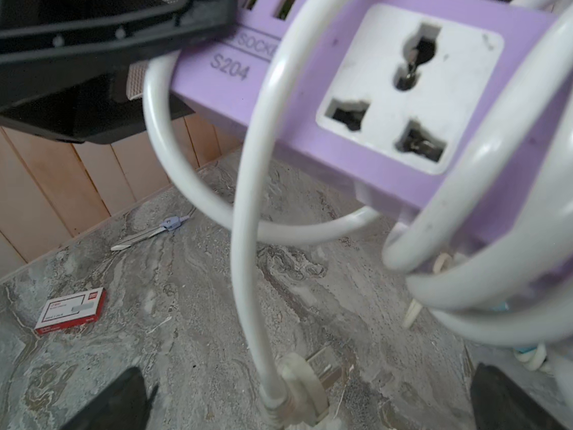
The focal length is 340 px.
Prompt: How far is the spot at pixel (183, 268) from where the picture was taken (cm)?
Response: 49

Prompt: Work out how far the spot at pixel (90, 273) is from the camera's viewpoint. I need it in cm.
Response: 51

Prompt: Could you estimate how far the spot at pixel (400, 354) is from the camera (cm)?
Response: 35

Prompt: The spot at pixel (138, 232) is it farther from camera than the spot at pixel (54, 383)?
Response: Yes.

